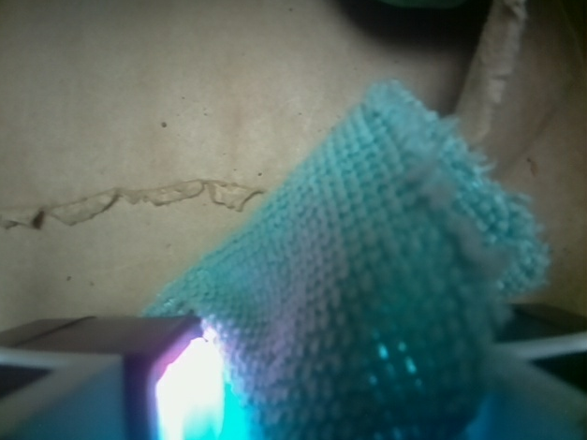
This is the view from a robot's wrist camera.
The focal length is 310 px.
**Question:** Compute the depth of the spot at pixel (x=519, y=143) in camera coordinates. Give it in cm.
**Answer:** 7.0 cm.

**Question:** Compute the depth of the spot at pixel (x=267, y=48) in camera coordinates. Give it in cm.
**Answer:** 6.7 cm.

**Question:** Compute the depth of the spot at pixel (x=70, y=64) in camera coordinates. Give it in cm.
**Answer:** 6.3 cm.

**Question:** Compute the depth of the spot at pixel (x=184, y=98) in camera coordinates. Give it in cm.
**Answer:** 6.6 cm.

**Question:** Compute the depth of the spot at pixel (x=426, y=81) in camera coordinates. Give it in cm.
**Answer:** 7.0 cm.

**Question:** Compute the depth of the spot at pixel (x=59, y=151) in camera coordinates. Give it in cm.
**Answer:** 6.1 cm.

